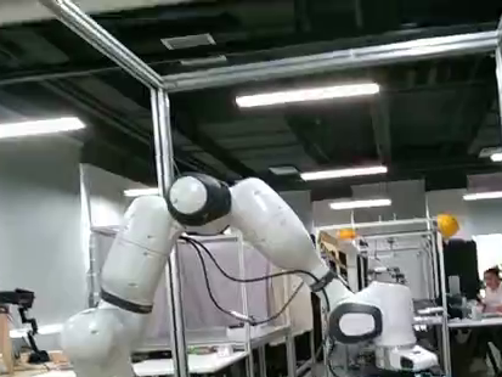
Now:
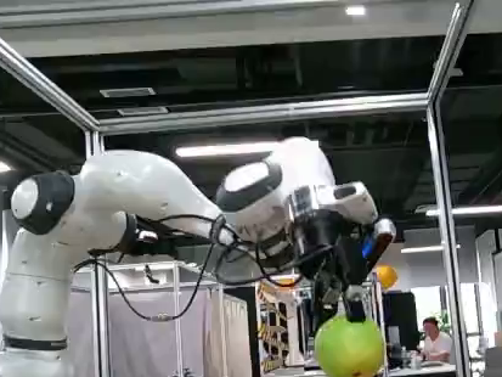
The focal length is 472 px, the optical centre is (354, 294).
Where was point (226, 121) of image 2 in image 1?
[286, 71]
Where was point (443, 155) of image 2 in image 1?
out of view
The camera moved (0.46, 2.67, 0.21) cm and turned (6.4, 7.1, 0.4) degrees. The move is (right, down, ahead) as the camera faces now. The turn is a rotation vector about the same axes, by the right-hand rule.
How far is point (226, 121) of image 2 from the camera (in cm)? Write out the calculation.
In image 1: (286, 71)
Lens distortion: small
With the camera's turn undone = (286, 71) rotated by (-6.4, -7.1, -0.4) degrees = (228, 128)
Parallax in y = 128 - 121 = 7 px, too small to triangulate
Estimated depth: about 162.1 cm
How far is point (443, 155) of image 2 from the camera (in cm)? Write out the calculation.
In image 1: out of view, so can't triangulate
Estimated depth: about 154.7 cm
